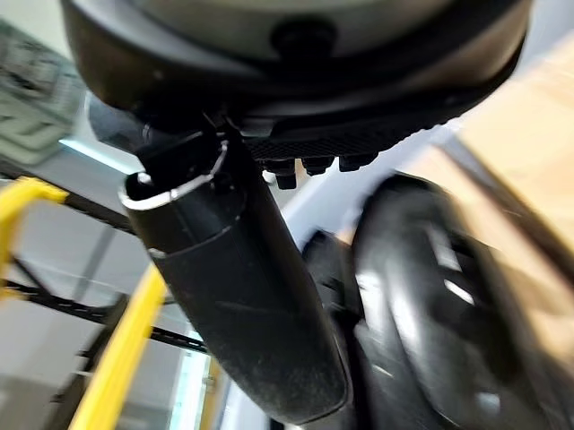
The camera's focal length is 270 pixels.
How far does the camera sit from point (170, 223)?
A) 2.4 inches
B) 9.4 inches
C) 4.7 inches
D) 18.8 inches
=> A
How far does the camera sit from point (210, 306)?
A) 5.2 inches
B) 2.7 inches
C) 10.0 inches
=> B
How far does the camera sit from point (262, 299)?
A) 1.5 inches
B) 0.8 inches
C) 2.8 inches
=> C
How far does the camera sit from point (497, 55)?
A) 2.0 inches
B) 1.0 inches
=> A
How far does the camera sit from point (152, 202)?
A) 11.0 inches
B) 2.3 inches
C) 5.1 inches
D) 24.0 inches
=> B
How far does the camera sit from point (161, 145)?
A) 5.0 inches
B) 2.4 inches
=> B
